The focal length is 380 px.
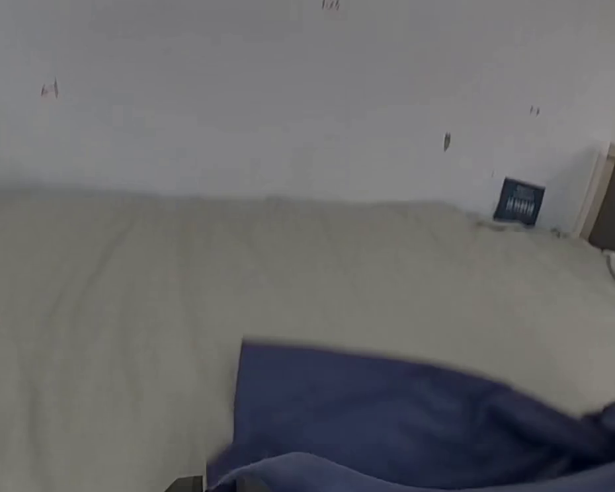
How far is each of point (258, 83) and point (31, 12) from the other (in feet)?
1.881

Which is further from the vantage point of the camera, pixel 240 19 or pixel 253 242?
pixel 240 19

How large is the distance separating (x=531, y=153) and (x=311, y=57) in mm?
687

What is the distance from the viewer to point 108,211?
0.690m

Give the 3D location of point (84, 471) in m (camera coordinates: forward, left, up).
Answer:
(0.228, 0.177, -0.182)

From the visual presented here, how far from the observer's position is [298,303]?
0.495 meters

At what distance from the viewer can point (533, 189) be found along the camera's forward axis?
1057mm

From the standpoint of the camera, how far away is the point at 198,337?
1.315 feet

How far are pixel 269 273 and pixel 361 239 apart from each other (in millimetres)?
234

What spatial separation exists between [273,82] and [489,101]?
569 millimetres

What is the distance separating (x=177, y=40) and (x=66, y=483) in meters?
0.848

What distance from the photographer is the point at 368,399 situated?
1.098 ft

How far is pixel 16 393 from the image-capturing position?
0.888ft

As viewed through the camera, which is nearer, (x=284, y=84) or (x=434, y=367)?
(x=434, y=367)

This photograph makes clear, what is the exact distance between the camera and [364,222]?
79.9 centimetres

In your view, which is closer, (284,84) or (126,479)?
(126,479)

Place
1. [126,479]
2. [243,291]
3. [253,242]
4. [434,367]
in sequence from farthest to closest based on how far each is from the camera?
1. [253,242]
2. [243,291]
3. [434,367]
4. [126,479]

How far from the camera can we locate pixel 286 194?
3.121 ft

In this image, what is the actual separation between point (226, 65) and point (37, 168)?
546 millimetres

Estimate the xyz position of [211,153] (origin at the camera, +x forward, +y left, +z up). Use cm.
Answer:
(87.1, 21.9, 22.8)

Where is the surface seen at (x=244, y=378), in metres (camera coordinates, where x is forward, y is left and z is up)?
(0.348, 0.060, -0.130)

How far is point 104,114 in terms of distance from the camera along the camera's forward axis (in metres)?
0.776

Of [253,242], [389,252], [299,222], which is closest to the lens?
[253,242]
